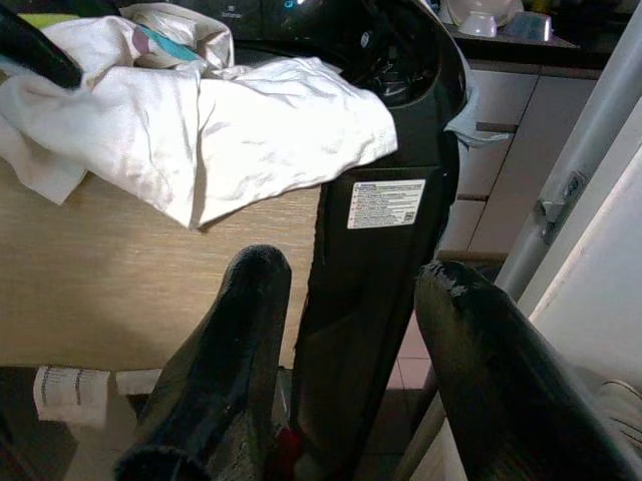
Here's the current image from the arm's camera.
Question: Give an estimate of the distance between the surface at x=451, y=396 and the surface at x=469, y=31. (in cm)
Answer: 108.1 cm

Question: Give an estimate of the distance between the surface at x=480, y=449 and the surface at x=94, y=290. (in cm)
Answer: 35.9 cm

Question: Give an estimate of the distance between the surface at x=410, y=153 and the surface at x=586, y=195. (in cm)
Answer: 12.6 cm

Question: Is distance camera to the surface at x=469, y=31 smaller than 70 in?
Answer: Yes

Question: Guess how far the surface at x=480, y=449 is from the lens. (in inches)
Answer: 2.6 in

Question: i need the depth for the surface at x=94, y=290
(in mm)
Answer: 350 mm

